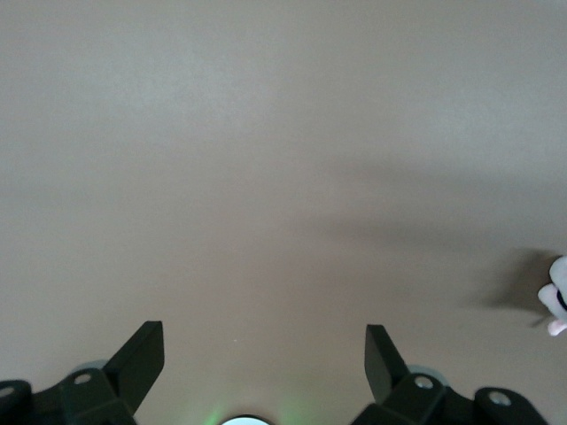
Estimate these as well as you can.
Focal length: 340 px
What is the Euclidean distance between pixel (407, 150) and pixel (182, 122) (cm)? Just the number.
36.6

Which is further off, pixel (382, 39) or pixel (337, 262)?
pixel (337, 262)

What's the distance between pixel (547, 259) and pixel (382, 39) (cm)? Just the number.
47.4

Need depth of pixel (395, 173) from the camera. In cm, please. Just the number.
56.4

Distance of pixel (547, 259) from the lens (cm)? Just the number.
59.9

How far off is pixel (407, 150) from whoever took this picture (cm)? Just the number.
55.4

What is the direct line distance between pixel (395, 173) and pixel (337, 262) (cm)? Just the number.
18.1

